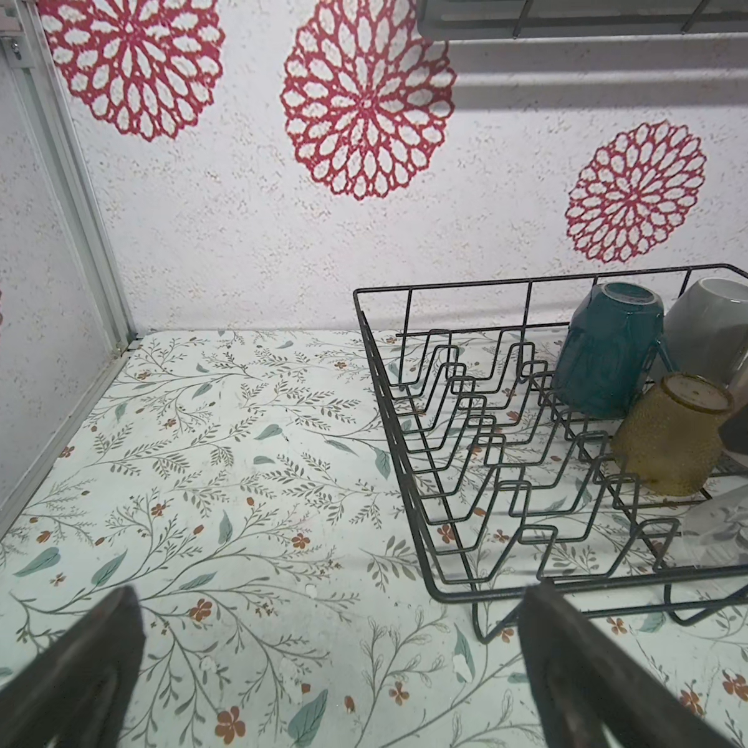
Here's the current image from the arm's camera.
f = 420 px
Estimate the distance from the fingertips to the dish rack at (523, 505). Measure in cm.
About 32.2 cm
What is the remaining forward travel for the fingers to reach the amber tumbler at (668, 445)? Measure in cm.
About 21.8 cm
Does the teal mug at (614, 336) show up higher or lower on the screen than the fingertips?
Higher
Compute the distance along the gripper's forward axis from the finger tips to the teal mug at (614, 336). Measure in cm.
About 29.5 cm
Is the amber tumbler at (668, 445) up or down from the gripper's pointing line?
Down
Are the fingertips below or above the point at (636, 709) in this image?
Above
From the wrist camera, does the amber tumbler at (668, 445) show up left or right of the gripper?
Right
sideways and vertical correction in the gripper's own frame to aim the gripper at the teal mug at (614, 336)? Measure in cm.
Right: 25.2 cm; down: 6.0 cm
